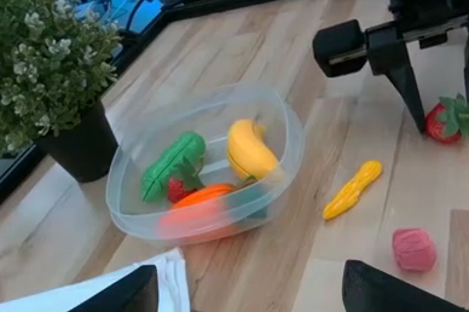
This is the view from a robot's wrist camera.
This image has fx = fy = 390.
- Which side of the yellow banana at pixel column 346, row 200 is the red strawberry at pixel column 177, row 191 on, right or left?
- left
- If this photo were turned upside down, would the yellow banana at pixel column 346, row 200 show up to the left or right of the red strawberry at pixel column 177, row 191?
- left
